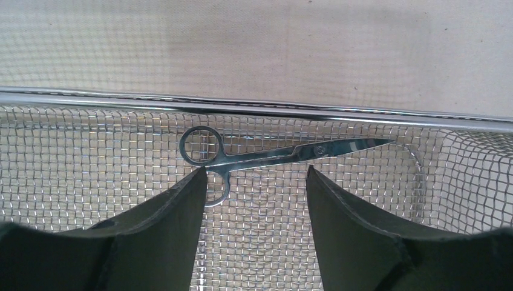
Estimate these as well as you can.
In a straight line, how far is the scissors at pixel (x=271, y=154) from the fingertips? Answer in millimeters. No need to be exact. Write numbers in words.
twenty-six millimetres
